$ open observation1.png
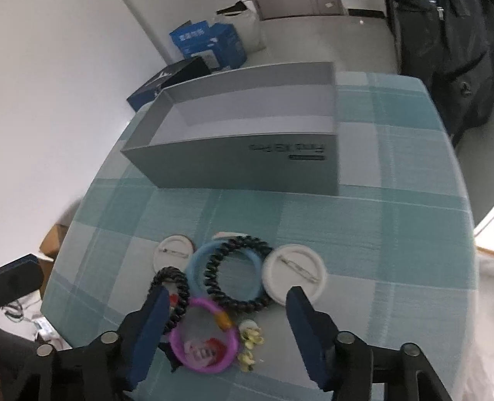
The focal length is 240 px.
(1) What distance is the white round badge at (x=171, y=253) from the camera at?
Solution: 189 mm
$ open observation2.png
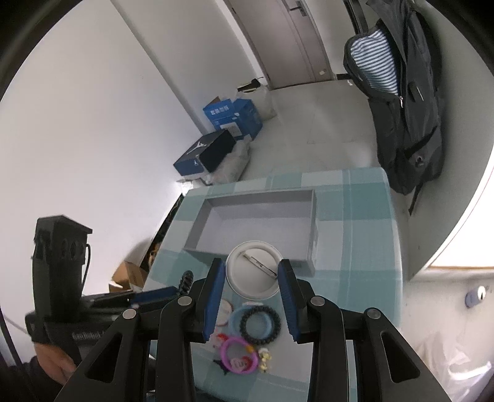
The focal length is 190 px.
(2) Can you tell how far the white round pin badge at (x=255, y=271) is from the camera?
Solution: 124 mm
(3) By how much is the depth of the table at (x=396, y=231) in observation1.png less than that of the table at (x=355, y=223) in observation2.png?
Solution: 101 mm
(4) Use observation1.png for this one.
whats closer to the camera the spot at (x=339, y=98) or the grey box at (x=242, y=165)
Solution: The grey box at (x=242, y=165)
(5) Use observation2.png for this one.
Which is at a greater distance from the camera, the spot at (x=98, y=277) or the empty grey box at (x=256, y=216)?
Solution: The spot at (x=98, y=277)
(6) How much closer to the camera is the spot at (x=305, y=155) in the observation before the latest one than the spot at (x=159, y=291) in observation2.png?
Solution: 36 mm
